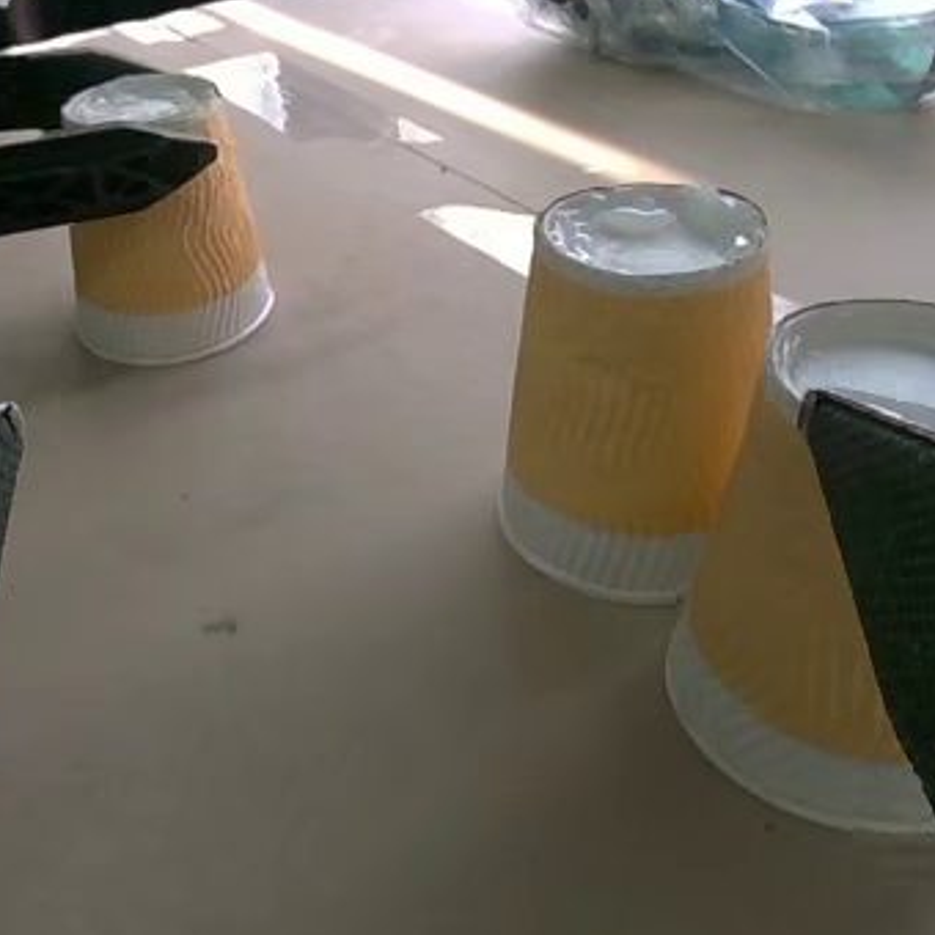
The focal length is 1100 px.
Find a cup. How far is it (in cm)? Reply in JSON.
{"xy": [644, 328], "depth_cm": 23.8}
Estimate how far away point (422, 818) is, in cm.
22.3
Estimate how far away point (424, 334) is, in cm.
38.2
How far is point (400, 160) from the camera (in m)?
0.519
